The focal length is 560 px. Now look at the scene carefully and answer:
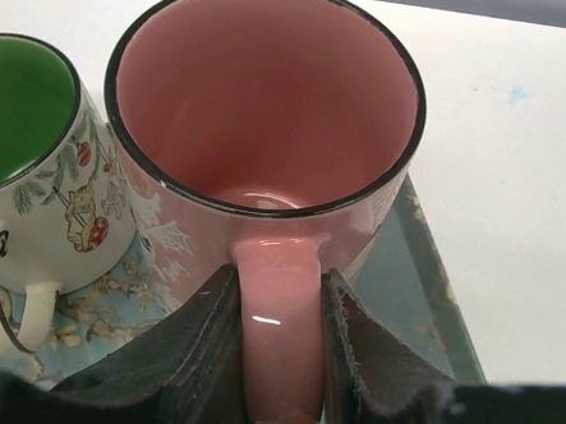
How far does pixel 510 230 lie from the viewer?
0.348 m

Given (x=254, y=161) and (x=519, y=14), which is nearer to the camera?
(x=254, y=161)

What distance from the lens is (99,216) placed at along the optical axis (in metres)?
0.297

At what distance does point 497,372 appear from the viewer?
30.3cm

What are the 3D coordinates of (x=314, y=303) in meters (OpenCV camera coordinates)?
(0.007, 0.019, 0.114)

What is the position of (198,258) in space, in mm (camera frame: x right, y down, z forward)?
(-22, 12, 144)

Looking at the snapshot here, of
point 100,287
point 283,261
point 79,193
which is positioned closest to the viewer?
point 283,261

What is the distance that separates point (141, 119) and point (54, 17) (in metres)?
0.349

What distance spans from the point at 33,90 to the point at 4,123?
35mm

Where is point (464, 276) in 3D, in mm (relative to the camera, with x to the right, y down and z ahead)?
(111, 39, 334)

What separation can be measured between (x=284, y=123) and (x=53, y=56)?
14.6cm

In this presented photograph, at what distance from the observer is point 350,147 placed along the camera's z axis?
186 millimetres

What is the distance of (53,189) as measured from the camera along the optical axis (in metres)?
0.257

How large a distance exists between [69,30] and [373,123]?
1.154ft

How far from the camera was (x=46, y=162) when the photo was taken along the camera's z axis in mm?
245

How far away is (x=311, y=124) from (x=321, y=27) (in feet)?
0.115

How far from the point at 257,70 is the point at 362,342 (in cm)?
11.7

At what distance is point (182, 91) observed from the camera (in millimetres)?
176

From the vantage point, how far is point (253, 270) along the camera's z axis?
12.2 centimetres

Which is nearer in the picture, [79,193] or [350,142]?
[350,142]

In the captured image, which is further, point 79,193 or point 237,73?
point 79,193

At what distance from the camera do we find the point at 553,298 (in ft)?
1.069

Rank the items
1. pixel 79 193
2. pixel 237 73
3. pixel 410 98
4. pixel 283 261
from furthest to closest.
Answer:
pixel 79 193 > pixel 237 73 > pixel 410 98 > pixel 283 261
